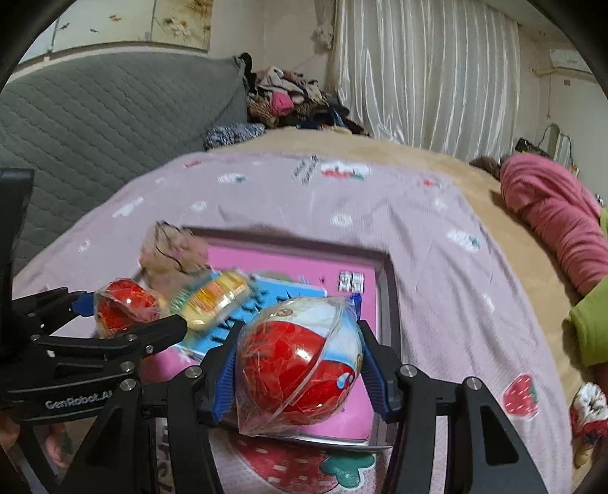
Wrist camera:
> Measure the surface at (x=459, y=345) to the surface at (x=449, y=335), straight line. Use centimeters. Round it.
2 cm
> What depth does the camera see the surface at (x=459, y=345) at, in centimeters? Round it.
20 cm
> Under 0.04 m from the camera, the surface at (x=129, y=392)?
No
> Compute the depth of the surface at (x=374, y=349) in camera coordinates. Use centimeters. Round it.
9 cm
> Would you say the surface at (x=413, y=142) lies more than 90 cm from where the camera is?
Yes
